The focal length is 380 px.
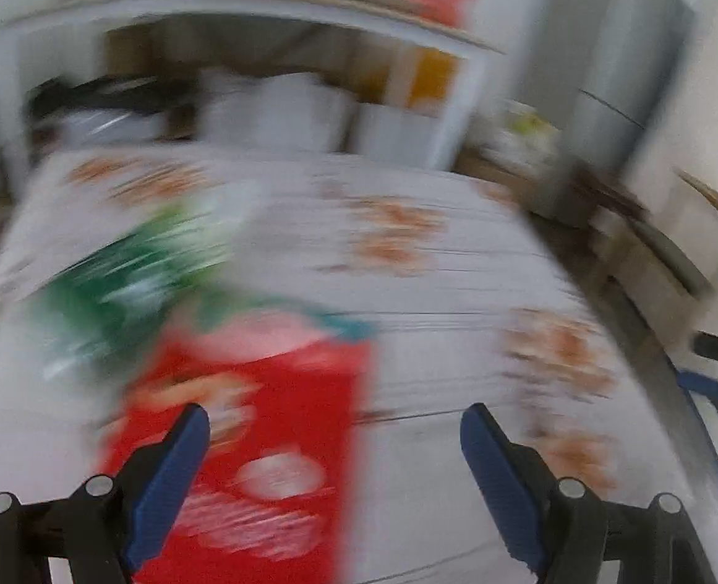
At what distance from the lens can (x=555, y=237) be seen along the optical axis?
167.8 cm

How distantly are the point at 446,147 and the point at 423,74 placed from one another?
0.880 m

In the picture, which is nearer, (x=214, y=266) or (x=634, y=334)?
(x=214, y=266)

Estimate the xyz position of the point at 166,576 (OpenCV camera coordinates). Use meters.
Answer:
(-0.088, 0.133, 0.124)

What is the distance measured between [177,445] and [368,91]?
1.819 metres

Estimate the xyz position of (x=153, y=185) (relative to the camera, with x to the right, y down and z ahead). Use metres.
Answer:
(-0.233, -0.125, 0.378)

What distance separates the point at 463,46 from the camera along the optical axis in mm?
671

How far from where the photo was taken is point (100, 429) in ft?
0.552

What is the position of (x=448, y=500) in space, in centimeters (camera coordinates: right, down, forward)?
(5.4, 12.0, 19.4)

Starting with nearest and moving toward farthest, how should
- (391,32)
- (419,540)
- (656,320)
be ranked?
(419,540)
(391,32)
(656,320)

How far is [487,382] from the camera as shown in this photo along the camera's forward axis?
0.273 metres

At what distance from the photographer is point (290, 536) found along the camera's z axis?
0.517 ft

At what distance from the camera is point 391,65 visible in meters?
1.475

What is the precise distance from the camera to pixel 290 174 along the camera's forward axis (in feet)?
1.509

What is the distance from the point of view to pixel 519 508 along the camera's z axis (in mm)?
67

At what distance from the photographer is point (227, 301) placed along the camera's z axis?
10.68 inches

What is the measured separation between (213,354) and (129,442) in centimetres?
8.2

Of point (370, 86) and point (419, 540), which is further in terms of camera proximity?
point (370, 86)

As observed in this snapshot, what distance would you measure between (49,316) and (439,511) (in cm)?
23.8

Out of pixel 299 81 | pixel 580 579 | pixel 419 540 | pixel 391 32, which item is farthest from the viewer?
pixel 299 81

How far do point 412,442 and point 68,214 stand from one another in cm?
38.9

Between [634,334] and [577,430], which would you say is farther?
[634,334]

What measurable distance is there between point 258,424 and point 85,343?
108mm
